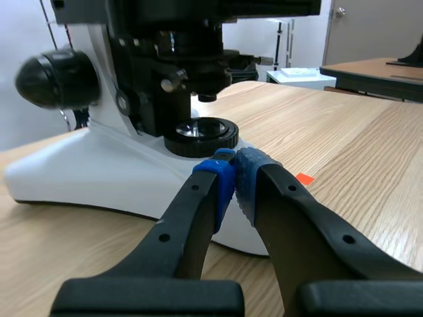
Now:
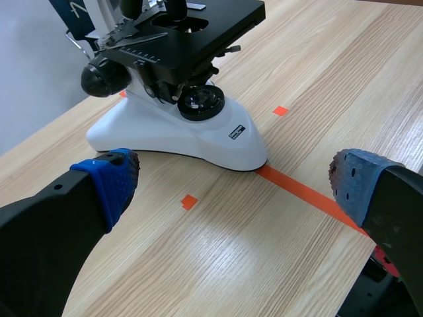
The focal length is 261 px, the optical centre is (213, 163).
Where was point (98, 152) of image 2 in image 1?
[17, 202]
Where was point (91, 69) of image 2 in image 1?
[41, 61]
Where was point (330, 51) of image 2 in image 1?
[348, 128]
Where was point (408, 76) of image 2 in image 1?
out of view
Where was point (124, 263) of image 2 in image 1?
out of view
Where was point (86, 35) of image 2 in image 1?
hidden
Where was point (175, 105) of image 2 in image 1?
[159, 137]
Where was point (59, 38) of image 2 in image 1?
hidden
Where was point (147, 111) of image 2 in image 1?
[113, 145]
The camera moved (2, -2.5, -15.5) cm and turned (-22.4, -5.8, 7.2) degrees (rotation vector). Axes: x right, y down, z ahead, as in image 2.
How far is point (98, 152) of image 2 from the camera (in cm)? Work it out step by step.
In image 1: (17, 202)
Lens distortion: small
With the camera's turn undone = (17, 202) rotated by (22.4, 5.8, -7.2) degrees = (55, 121)
Parallax in x = 55 - 98 = -43 px
Pixels from centre = 55 - 213 = -158 px
Depth = (focal length * move right - pixels from centre * move ahead) / parallax = (261 * 2 - (-158) * (-15.5)) / (-43) = (522 - 2449) / (-43) = -1927 / (-43) = 44.8 cm
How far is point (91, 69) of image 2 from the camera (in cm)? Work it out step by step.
In image 1: (41, 61)
Lens distortion: small
With the camera's turn undone = (41, 61) rotated by (22.4, 5.8, -7.2) degrees = (20, -44)
Parallax in y = -44 - 69 = -113 px
Pixels from centre = -44 - 163 = -207 px
Depth = (focal length * move down - pixels from centre * move ahead) / parallax = (261 * (-2.5) - (-207) * (-15.5)) / (-113) = (-652.5 - 3208.5) / (-113) = -3861 / (-113) = 34.2 cm
